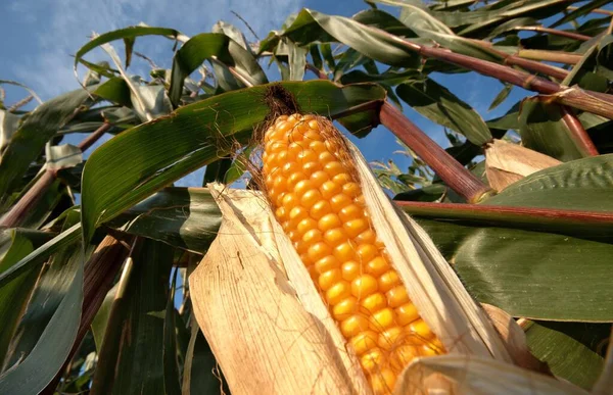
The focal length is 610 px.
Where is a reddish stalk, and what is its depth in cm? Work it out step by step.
Pixel: (426, 150)
Edge pixels: (308, 64), (483, 195)
Span in pixels = sqrt((483 - 308)^2 + (195 - 64)^2) = 219 px
Physical span: about 21.9 cm
Depth = focal length * physical span / span in pixels = 610 * 21.9 / 219 = 61.0 cm
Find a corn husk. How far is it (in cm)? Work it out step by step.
Pixel: (513, 163)
Edge pixels: (485, 165), (560, 161)
Span in pixels = sqrt((560 - 485)^2 + (165 - 161)^2) = 75 px
Physical span: about 7.9 cm
Depth = focal length * physical span / span in pixels = 610 * 7.9 / 75 = 64.3 cm
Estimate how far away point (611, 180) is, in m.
0.49
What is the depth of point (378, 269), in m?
0.39
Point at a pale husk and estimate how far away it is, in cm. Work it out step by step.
Pixel: (428, 276)
Edge pixels: (352, 147), (508, 361)
Span in pixels = sqrt((508 - 352)^2 + (361 - 147)^2) = 265 px
Physical span: about 16.5 cm
Depth = focal length * physical span / span in pixels = 610 * 16.5 / 265 = 38.0 cm
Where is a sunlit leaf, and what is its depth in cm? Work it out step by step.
Pixel: (192, 142)
Edge pixels: (82, 189), (378, 87)
Span in pixels = sqrt((378 - 82)^2 + (189 - 87)^2) = 313 px
Physical span: about 27.2 cm
Depth = focal length * physical span / span in pixels = 610 * 27.2 / 313 = 53.0 cm
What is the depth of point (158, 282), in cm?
57.5
